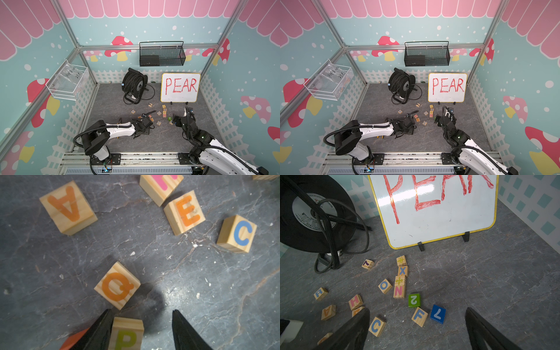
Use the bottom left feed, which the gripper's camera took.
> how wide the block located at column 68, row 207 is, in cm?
3 cm
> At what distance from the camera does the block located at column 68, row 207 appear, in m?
0.08 m
